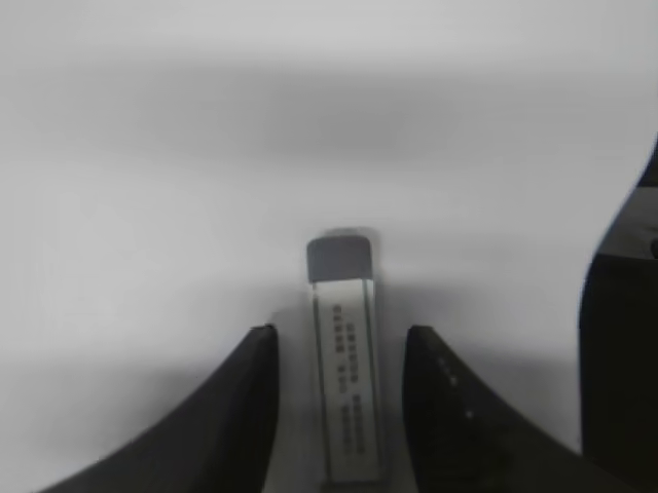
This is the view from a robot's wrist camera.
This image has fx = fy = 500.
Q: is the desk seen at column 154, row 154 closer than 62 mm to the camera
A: no
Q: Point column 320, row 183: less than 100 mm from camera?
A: no
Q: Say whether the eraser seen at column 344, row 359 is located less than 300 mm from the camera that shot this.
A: yes
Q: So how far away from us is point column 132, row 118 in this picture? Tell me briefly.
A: About 129 mm from the camera.
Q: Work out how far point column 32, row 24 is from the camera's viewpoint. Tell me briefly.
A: 130 mm or so.
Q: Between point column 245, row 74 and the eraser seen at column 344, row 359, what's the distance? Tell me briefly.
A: About 76 mm apart.
